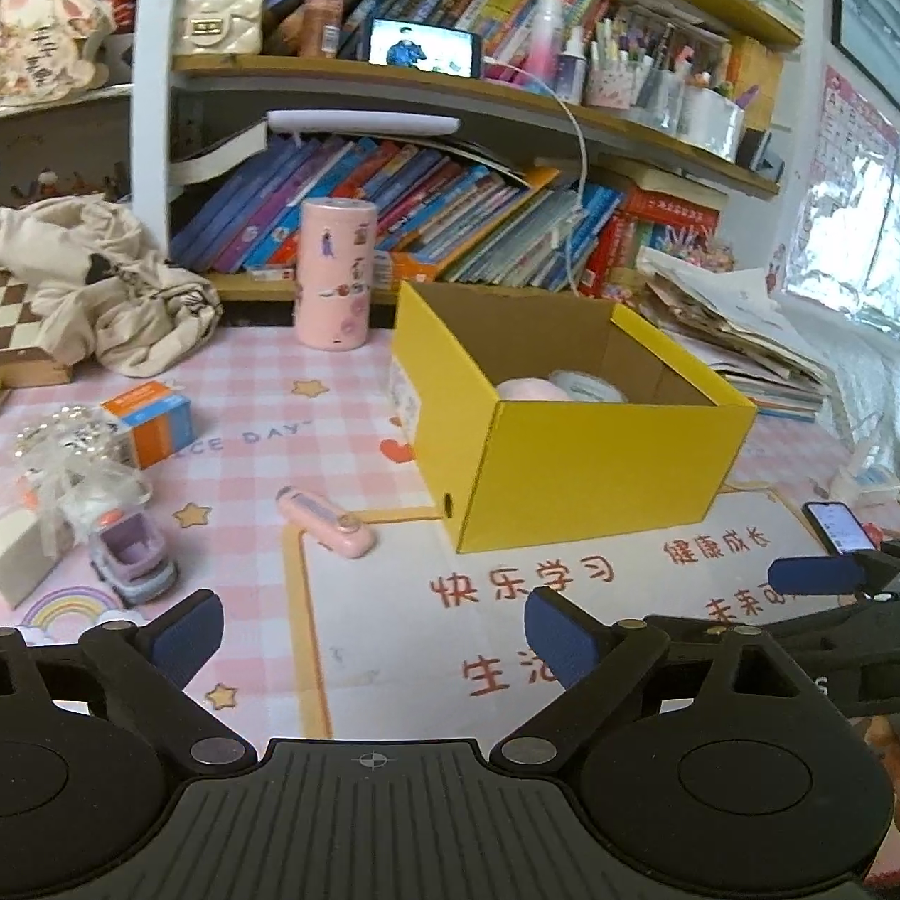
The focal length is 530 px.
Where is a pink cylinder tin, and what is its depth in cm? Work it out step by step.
Pixel: (335, 271)
Opposite edges: (295, 272), (373, 277)
Apparent size = √((373 - 295)² + (277 - 272)²) = 78 px
True size ≈ 8.6 cm
Distance = focal length × true size / apparent size = 530 × 8.6 / 78 = 58.4 cm
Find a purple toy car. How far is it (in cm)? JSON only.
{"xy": [133, 556], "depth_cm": 28.8}
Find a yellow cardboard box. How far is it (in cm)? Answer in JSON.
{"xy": [601, 466], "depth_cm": 33.5}
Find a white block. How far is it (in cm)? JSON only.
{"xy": [15, 554], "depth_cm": 26.7}
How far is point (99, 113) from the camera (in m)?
0.647
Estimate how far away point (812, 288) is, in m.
1.084
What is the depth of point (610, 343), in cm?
52.5
